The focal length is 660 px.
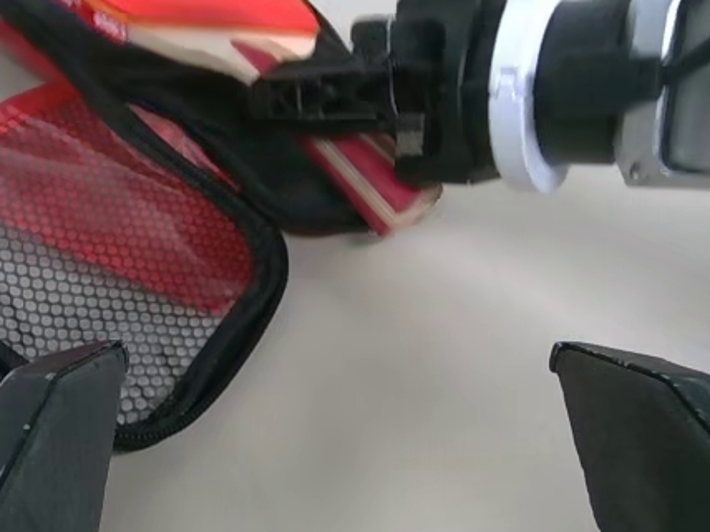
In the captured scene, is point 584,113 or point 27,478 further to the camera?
point 584,113

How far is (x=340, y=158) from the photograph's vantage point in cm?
23.7

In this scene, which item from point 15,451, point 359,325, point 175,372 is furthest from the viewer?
point 359,325

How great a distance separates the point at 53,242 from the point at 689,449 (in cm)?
17.0

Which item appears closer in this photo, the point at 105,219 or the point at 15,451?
the point at 15,451

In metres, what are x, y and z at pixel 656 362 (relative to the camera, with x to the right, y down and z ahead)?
(0.039, 0.013, 0.088)

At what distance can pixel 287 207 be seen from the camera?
24.1 cm

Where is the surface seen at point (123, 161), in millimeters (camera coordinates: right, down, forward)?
(-81, -37, 226)

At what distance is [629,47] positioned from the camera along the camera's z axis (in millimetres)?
173

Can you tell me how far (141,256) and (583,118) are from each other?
0.133 meters

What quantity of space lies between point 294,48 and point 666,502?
0.615ft

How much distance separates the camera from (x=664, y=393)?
0.259 ft

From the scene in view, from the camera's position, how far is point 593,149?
19.1 centimetres

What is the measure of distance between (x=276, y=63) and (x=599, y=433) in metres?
0.167

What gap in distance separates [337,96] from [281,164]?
4.6 centimetres

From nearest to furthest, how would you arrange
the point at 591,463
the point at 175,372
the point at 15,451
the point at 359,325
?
1. the point at 15,451
2. the point at 591,463
3. the point at 175,372
4. the point at 359,325

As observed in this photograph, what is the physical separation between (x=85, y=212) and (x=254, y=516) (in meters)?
0.107

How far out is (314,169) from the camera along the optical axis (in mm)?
250

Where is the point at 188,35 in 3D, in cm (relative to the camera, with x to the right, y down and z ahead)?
(-5.4, -7.4, 21.1)

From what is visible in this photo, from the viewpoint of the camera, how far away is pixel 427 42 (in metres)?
0.193

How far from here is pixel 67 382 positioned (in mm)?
74

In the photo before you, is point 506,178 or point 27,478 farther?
point 506,178

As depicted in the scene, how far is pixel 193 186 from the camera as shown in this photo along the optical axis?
0.760 feet
